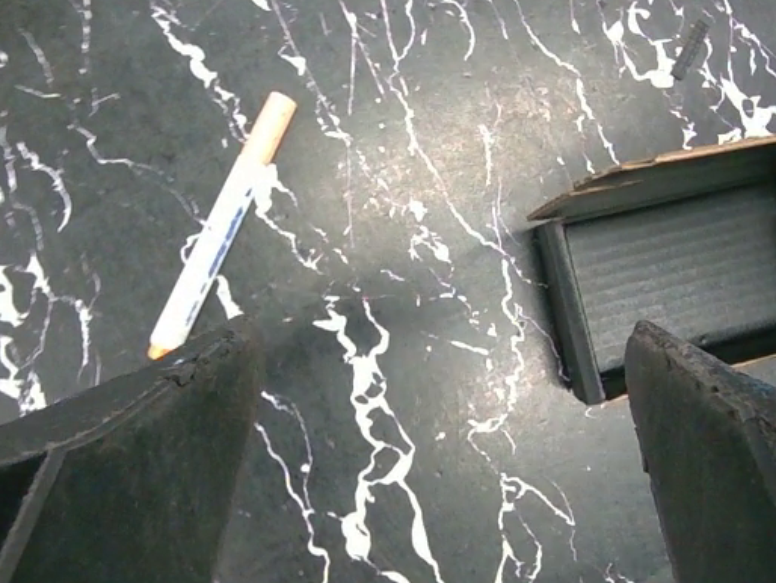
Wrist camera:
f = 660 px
Ignoring sideways offset, the box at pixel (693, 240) is ahead of the fingertips along the gripper's pointing direction by 11.7 centimeters.
For the fingertips to be even with the small scrap at pixel (698, 29), the arm must advance 19.5 centimeters.
To line the gripper up with the small scrap at pixel (698, 29), it needs to move 11.9 centimeters to the right.
With respect to the gripper tips, the lateral displacement of the box is 11.6 centimeters to the right.
